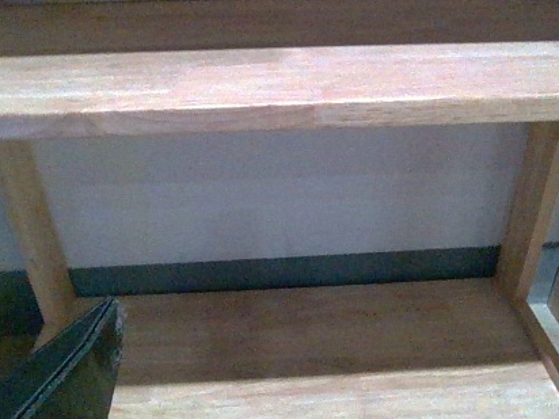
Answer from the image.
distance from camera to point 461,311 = 74.5 centimeters
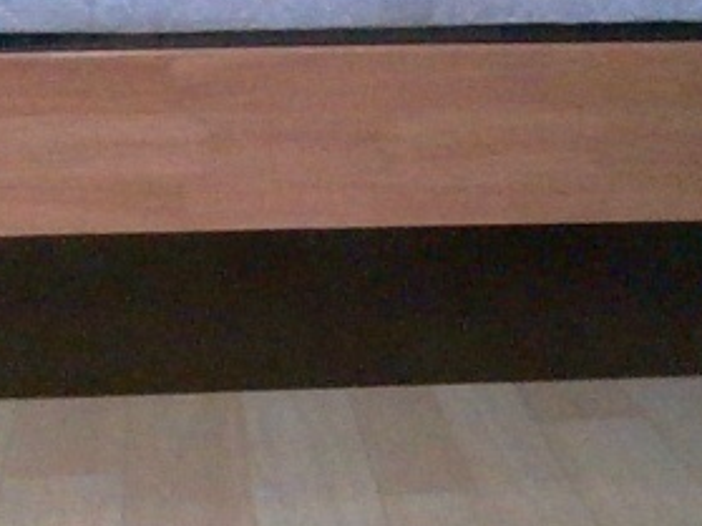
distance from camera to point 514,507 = 98.7 centimeters
